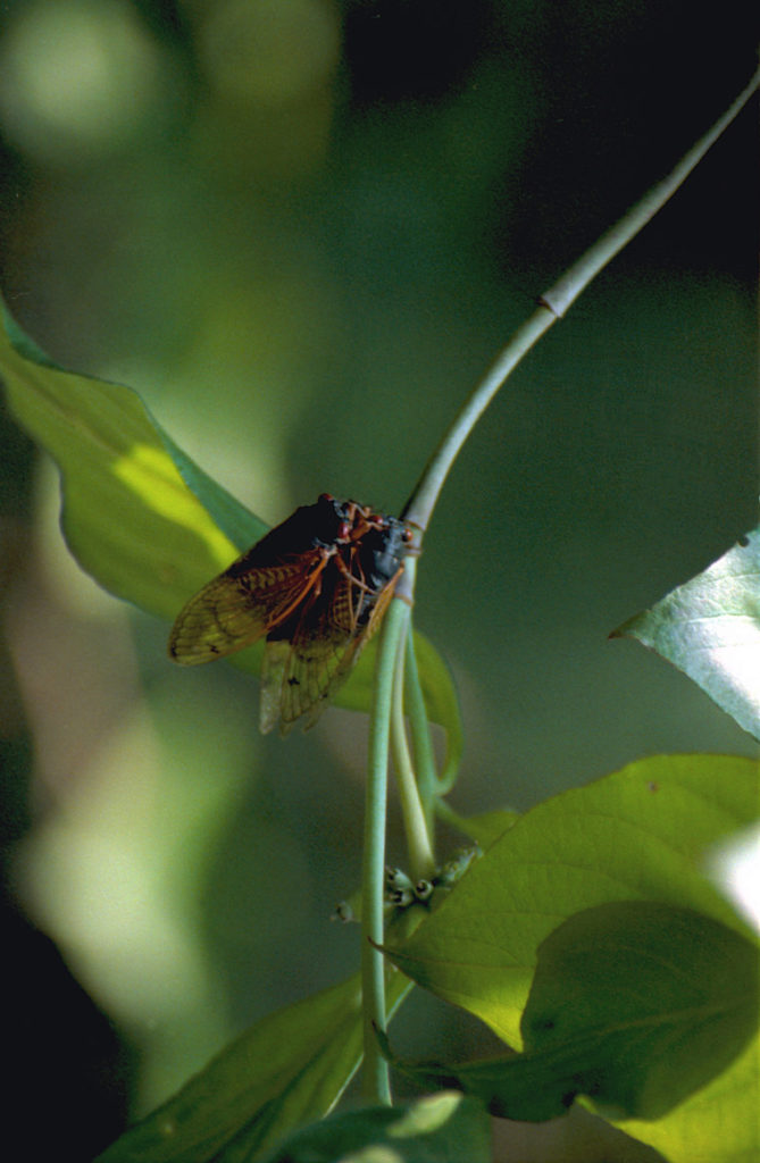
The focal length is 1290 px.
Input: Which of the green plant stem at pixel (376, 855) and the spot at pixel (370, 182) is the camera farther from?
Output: the spot at pixel (370, 182)
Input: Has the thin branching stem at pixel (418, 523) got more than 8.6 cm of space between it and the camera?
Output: yes
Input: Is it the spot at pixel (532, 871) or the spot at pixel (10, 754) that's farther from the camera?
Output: the spot at pixel (10, 754)
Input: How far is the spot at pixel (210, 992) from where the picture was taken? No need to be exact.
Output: 29 cm
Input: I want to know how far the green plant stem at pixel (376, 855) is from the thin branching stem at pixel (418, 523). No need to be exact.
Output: 5 cm
